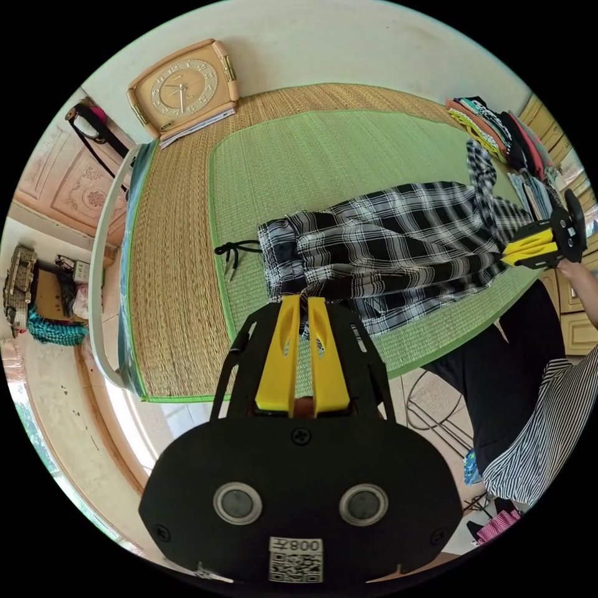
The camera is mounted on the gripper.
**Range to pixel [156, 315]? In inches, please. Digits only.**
11.8

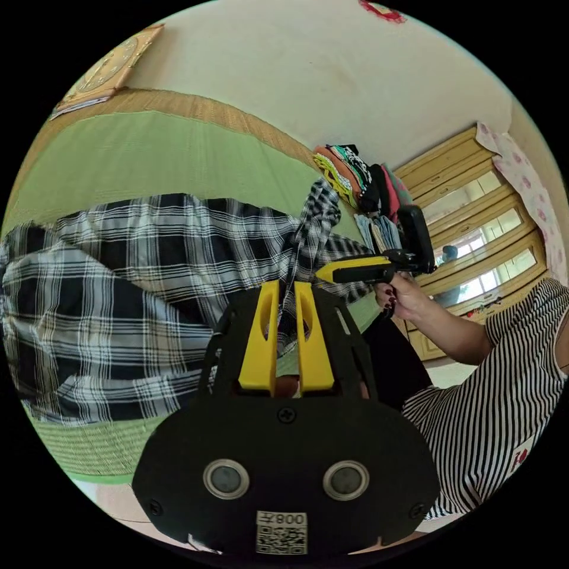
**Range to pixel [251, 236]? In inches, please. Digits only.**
10.7

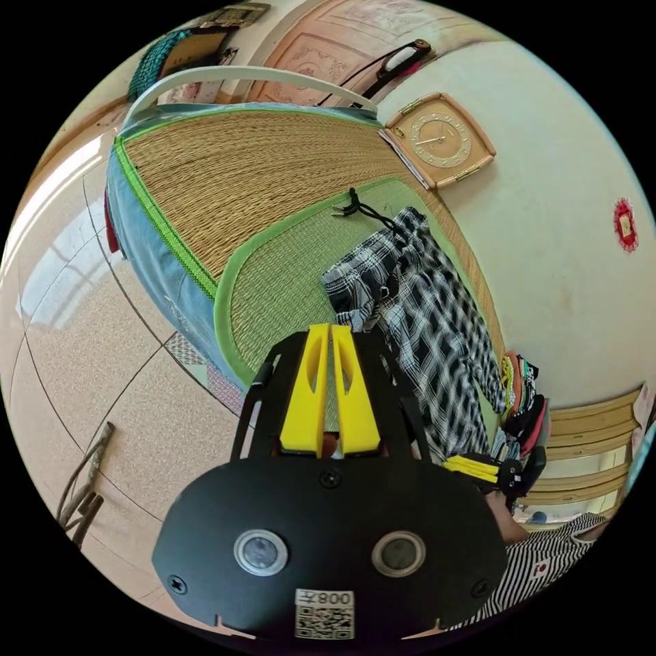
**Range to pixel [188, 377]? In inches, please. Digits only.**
20.5

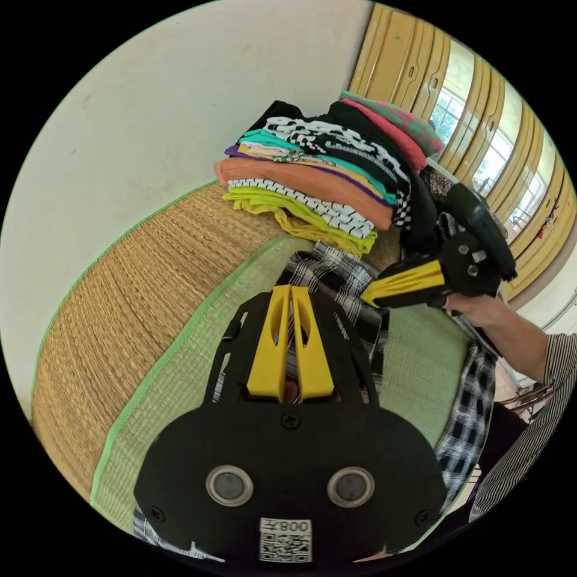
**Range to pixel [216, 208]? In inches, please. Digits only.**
13.1

